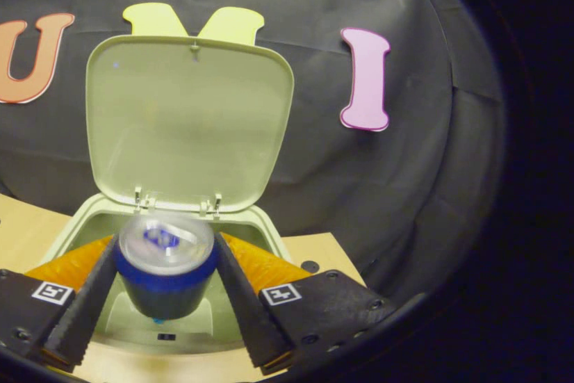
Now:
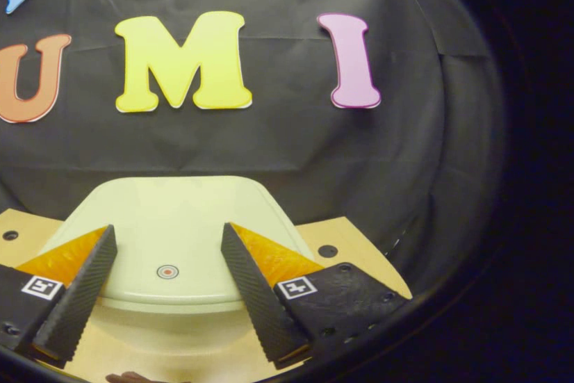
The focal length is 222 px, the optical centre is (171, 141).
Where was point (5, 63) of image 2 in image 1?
[2, 39]
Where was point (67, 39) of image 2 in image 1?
[70, 19]
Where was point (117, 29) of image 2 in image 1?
[126, 13]
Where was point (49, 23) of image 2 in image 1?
[53, 1]
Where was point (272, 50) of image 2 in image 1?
[289, 57]
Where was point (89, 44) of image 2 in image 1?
[93, 27]
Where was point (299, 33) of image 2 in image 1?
[319, 44]
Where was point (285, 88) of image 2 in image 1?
[295, 99]
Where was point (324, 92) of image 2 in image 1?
[334, 108]
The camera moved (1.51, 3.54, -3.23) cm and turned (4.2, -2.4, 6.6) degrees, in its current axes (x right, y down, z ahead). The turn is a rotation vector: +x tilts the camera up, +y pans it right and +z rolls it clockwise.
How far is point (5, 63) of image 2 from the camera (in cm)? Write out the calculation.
In image 1: (2, 39)
Lens distortion: too large to triangulate
Estimated depth ≈ 54.3 cm
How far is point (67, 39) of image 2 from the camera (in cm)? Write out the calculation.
In image 1: (70, 19)
Lens distortion: too large to triangulate
Estimated depth ≈ 54.5 cm
